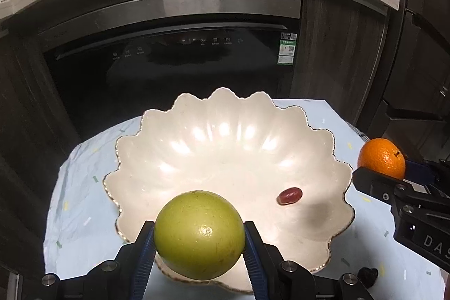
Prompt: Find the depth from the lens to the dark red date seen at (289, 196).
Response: 24.4 cm

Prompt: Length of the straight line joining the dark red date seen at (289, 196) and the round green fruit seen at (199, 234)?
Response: 18.9 cm

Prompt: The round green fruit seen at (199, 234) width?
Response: 4.4 cm

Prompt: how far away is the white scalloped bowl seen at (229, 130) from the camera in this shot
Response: 32.2 cm

